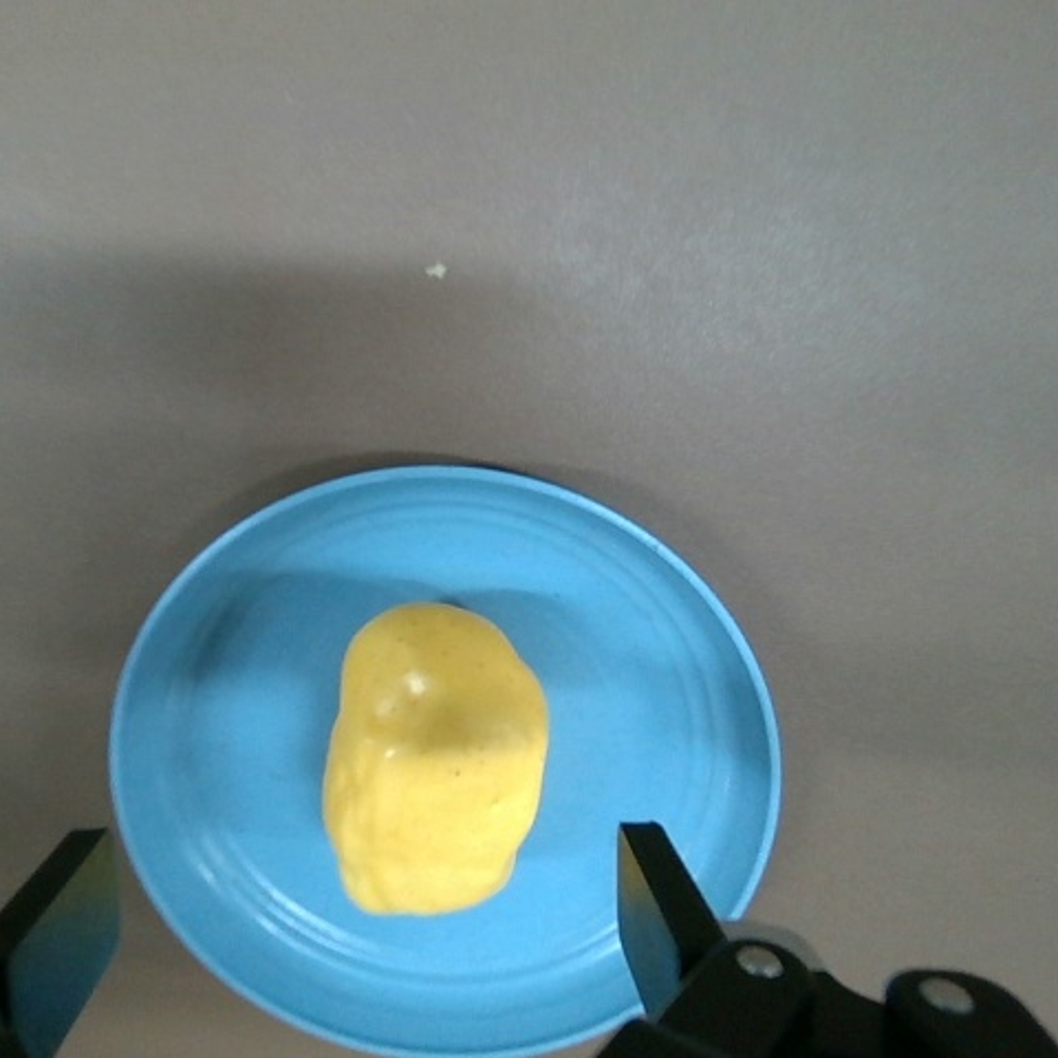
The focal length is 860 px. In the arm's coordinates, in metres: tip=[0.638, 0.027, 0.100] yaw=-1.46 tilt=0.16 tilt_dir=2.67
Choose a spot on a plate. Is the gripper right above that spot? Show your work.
Plate: at (642, 662)
Going straight down, the gripper lands at: (392, 737)
Error right in the image ≈ 0.067 m
Error up in the image ≈ 0.002 m
Image right, in the arm's axes = (cos(yaw), sin(yaw)) = (cos(-1.46), sin(-1.46)) = (0.111, -0.994)
Image up, in the arm's axes = (-sin(yaw), cos(yaw)) = (0.994, 0.111)
Move = error right × image right + error up × image up = 0.067 × (0.111, -0.994) + 0.002 × (0.994, 0.111) = (0.009, -0.066) m
Target = tip + move = (0.638, 0.027) + (0.009, -0.066) = (0.647, -0.039) m
Length of the move = √(0.009² + (-0.066)²) = 0.067 m
Lined up (within 0.02 m)? 0.067 ≥ 0.02, so no
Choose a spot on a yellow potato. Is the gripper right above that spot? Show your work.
Yellow potato: at (441, 737)
Going straight down, the gripper lands at: (392, 737)
Error right in the image ≈ 0.012 m
Error up in the image ≈ 0.000 m
Image right, in the arm's axes = (cos(yaw), sin(yaw)) = (cos(-1.46), sin(-1.46)) = (0.111, -0.994)
Image up, in the arm's axes = (-sin(yaw), cos(yaw)) = (0.994, 0.111)
Move = error right × image right + error up × image up = 0.012 × (0.111, -0.994) + 0.000 × (0.994, 0.111) = (0.001, -0.012) m
Target = tip + move = (0.638, 0.027) + (0.001, -0.012) = (0.639, 0.015) m
Length of the move = √(0.001² + (-0.012)²) = 0.012 m
Lined up (within 0.02 m)? 0.012 < 0.02, so yes
